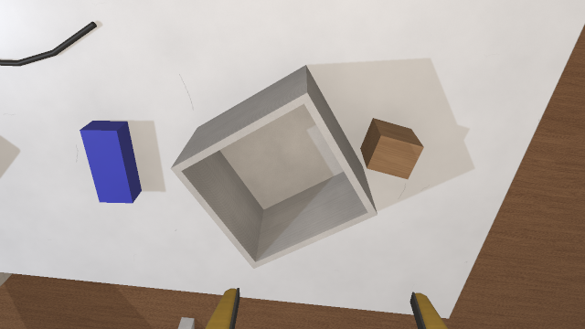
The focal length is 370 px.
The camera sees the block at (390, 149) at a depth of 12.7 in.
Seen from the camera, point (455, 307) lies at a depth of 69.4 in.
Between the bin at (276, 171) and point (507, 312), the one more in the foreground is the bin at (276, 171).
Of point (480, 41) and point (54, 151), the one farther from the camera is point (54, 151).
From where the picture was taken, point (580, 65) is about 48.3 in away.
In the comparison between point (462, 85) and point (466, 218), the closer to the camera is point (462, 85).
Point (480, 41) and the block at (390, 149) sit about 4.7 in from each other.
